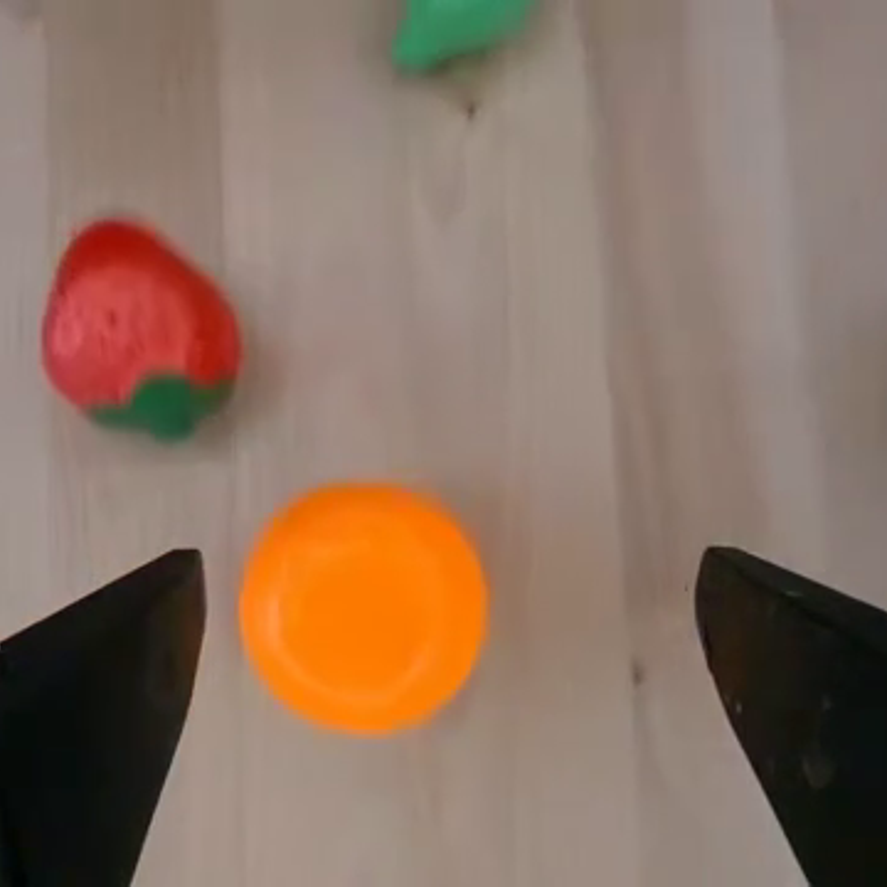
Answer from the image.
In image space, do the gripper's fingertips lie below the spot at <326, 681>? no
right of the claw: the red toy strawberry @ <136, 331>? no
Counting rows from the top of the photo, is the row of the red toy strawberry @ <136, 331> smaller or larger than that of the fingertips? smaller
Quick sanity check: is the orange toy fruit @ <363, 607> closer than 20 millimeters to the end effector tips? no
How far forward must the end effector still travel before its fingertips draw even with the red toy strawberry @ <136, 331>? 0.064 meters
